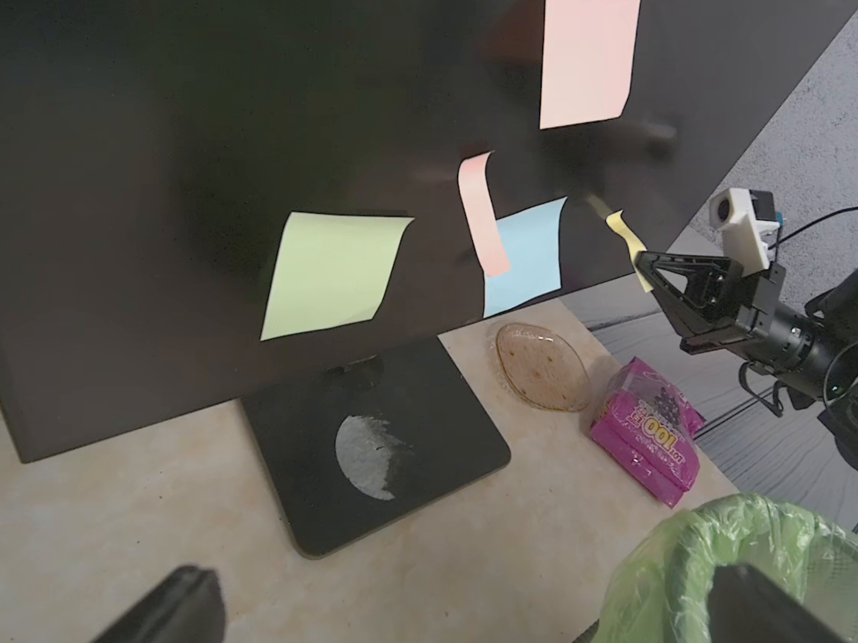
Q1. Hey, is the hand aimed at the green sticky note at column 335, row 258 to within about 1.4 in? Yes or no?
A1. No

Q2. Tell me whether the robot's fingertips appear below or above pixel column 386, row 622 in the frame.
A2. Above

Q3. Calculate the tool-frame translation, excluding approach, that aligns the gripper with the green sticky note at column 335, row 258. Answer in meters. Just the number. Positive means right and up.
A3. -0.059, -0.036

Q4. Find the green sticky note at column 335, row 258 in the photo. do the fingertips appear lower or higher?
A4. Lower

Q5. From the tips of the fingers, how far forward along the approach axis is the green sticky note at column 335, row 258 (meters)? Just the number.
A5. 0.199

